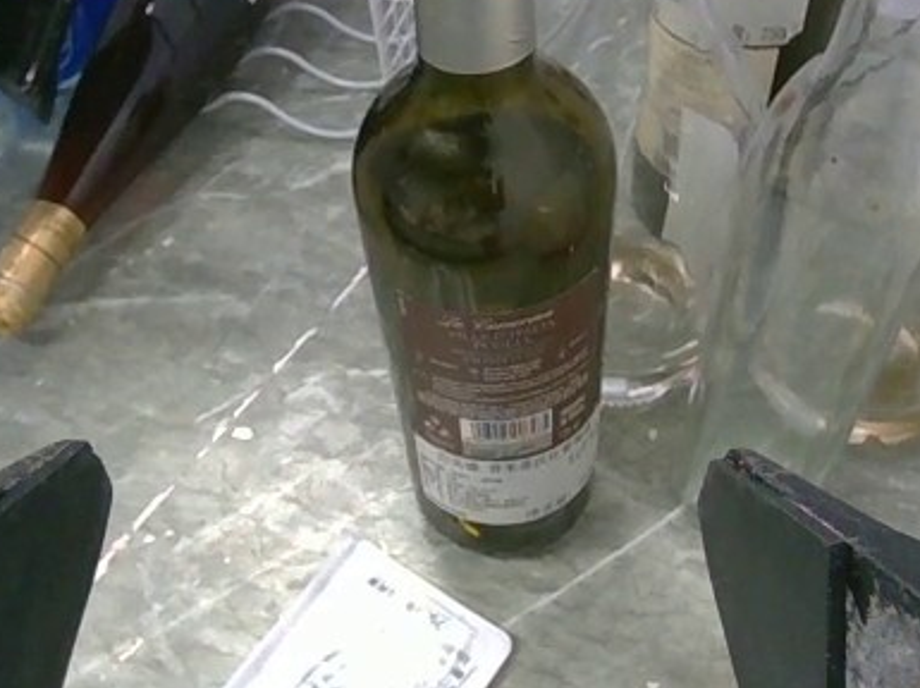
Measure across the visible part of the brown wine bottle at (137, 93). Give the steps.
Real size ≈ 5.7 cm
Edge pixels: (88, 65), (187, 122)
Apparent size = sqrt((187 - 88)^2 + (122 - 65)^2) = 114 px
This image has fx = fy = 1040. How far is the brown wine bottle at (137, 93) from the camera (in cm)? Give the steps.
Distance = focal length * real size / apparent size = 1040 * 5.7 / 114 = 52.0 cm
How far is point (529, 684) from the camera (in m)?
0.381
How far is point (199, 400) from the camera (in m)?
0.471
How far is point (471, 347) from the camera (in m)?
0.296
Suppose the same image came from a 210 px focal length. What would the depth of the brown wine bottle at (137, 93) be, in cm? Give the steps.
Distance = focal length * real size / apparent size = 210 * 5.7 / 114 = 10.5 cm
